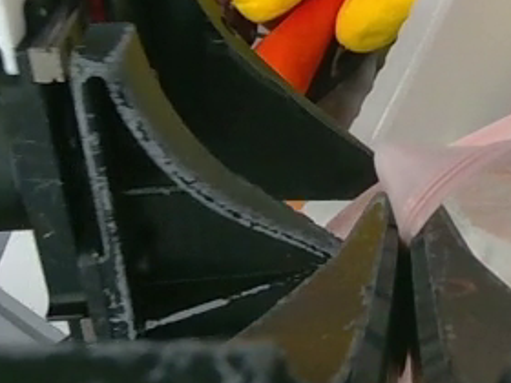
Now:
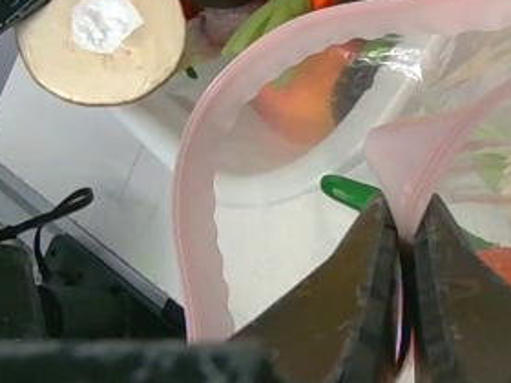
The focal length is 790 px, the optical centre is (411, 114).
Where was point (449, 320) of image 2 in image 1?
on the gripper
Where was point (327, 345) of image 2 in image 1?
on the gripper
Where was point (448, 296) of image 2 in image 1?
on the gripper
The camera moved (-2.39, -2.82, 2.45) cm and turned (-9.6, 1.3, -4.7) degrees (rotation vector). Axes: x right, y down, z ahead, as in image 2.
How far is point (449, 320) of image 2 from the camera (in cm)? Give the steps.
Same point in image 1: it moves with the camera, so can't triangulate
Estimated depth ~ 8.7 cm
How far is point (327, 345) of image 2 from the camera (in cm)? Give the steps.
Same point in image 1: it moves with the camera, so can't triangulate
Estimated depth ~ 7.9 cm
